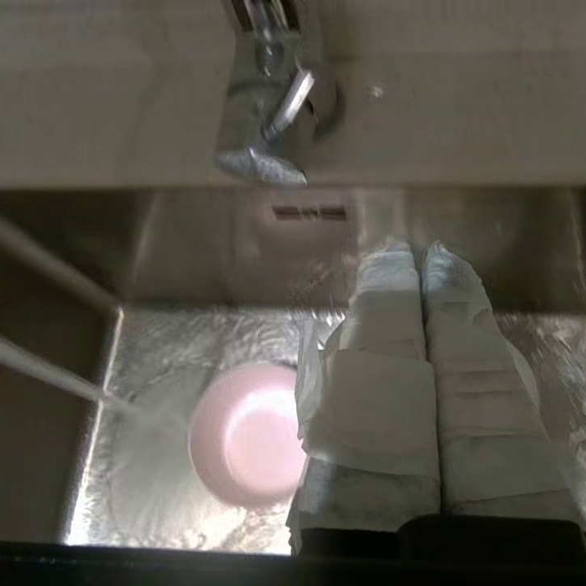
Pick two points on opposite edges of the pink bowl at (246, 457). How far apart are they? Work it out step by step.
Real size ≈ 12.0 cm
Edges: (238, 366), (251, 508)
Size in pixels = √((251 − 238)² + (508 − 366)²) = 143 px
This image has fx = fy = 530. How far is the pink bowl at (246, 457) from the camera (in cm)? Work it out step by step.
Distance = focal length × real size / size in pixels = 530 × 12.0 / 143 = 44.5 cm
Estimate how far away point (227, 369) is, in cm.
50.8
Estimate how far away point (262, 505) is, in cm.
43.8
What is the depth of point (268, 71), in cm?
26.4
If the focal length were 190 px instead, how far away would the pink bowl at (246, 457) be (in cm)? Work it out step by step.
Distance = focal length × real size / size in pixels = 190 × 12.0 / 143 = 15.9 cm
